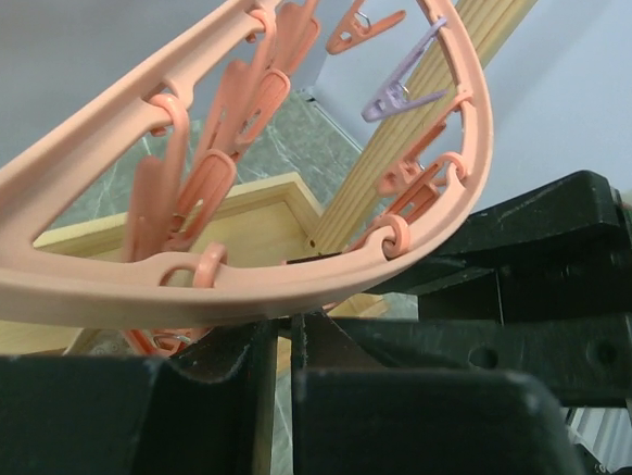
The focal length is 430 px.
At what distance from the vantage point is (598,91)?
56.3 cm

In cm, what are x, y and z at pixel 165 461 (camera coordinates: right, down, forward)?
(-1.3, 2.0, 3.7)

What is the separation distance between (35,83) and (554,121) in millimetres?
664

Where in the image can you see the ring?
[90, 287]

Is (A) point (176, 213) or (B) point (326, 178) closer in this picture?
(A) point (176, 213)

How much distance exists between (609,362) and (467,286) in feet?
0.216

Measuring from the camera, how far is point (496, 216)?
0.503ft

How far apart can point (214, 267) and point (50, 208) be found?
3.4cm

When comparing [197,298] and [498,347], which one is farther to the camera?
[498,347]

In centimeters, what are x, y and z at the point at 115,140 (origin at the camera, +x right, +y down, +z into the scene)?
(-4.3, -2.1, 9.0)

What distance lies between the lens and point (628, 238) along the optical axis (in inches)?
5.17

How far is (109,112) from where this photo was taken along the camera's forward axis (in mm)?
90

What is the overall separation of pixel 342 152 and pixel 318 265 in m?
0.683

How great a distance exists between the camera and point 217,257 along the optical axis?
89 millimetres

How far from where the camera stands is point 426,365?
0.145 meters

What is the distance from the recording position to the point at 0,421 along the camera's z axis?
31 millimetres

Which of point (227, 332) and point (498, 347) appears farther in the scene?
point (498, 347)

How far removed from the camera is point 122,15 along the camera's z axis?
457 mm
